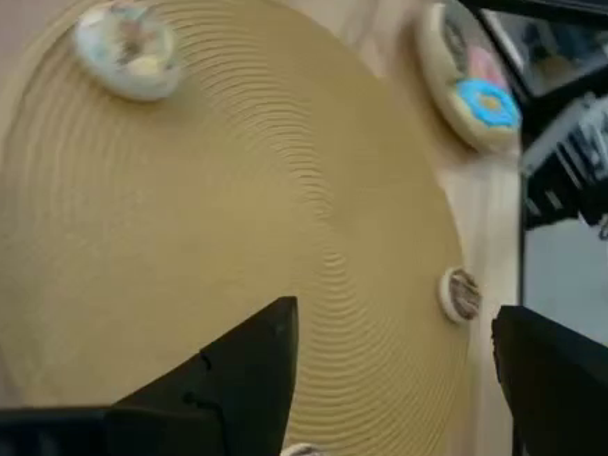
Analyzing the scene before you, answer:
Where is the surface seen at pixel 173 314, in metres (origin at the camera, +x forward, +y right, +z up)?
(0.223, -0.062, -0.042)

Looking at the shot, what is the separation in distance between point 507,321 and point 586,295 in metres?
3.518

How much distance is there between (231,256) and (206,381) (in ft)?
0.623

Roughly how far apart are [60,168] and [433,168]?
32.6cm

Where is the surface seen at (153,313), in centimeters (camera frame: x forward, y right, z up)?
(21.8, -6.9, -4.0)

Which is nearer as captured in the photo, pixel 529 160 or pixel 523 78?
pixel 529 160

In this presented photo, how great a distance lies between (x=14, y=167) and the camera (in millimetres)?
199

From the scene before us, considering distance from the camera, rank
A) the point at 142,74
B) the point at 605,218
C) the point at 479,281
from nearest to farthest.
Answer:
the point at 142,74 → the point at 479,281 → the point at 605,218

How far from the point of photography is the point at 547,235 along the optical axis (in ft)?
9.243

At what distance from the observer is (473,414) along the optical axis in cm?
36.5

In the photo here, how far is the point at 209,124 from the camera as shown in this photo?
0.270 m

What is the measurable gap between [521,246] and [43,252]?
0.509 m

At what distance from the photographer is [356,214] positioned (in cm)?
33.7

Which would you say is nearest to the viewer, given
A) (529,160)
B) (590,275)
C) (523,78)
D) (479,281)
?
(479,281)

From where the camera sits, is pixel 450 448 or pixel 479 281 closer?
pixel 450 448

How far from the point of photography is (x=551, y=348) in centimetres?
7.4

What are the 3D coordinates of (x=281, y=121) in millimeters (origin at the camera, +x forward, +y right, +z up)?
(311, -14, 72)

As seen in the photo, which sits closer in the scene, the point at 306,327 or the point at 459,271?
the point at 306,327

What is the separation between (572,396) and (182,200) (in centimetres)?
21.0

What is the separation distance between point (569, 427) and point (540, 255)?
2.942m

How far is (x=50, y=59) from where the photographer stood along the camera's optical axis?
22.2cm

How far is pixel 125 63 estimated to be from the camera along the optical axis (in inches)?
8.88

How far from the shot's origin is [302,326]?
0.892ft
